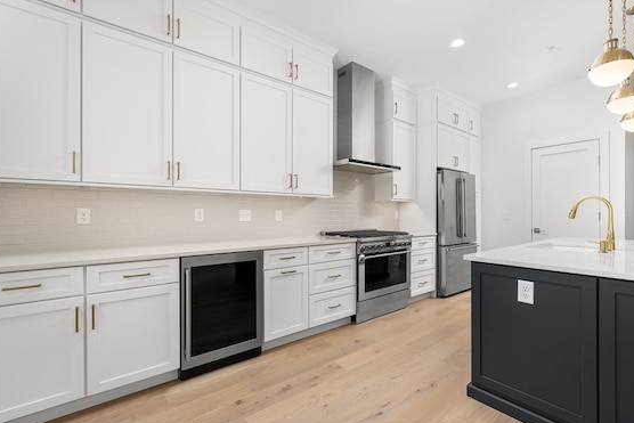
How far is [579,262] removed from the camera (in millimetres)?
1585

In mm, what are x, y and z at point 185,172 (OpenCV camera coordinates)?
(-1002, -294, 2419)

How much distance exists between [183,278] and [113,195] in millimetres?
876

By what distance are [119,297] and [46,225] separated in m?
0.79

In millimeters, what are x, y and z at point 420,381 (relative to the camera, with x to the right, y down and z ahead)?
(721, 1184, 2116)

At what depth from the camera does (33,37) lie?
1.88m

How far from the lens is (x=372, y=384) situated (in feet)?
6.86

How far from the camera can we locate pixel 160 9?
231 cm

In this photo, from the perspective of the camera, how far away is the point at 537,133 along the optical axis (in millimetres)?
4394

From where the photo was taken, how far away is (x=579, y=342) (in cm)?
148

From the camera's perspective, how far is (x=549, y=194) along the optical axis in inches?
168

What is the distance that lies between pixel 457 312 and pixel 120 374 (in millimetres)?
3256

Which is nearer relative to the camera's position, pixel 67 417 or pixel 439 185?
pixel 67 417

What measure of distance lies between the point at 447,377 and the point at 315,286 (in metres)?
1.28

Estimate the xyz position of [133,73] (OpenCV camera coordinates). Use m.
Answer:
(-1.25, -0.95, 2.20)

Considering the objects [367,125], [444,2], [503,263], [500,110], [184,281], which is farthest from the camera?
[500,110]

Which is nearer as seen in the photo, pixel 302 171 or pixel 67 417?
pixel 67 417

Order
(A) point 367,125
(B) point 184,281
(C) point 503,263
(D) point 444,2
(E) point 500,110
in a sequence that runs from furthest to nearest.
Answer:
(E) point 500,110
(A) point 367,125
(D) point 444,2
(B) point 184,281
(C) point 503,263

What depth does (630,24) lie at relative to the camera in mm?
2814

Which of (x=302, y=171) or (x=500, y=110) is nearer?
(x=302, y=171)

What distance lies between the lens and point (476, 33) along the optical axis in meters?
2.98

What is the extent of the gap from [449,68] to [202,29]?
111 inches

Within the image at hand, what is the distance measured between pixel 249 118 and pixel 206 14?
0.83 meters
